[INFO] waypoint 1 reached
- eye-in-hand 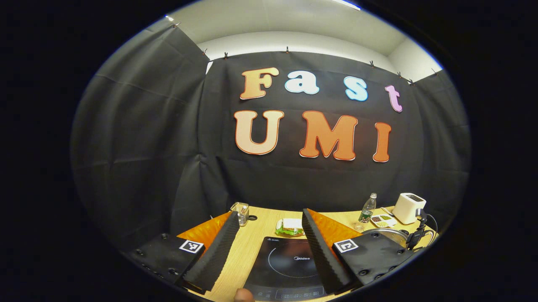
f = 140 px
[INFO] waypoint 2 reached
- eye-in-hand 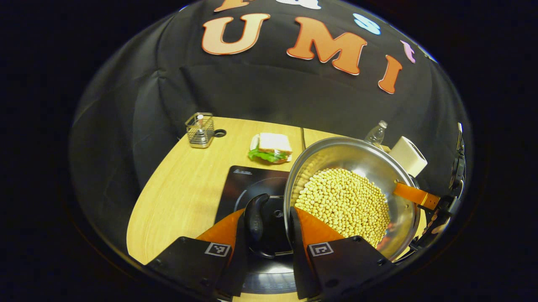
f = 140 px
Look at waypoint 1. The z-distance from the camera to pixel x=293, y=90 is 71.5 cm.
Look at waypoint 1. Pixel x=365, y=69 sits 59.5 cm from the camera.
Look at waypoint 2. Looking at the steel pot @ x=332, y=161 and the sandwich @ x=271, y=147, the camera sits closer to the steel pot.
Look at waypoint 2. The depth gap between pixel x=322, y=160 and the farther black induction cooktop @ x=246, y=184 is 6.7 cm.
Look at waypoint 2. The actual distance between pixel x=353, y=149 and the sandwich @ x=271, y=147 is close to 24.6 cm.
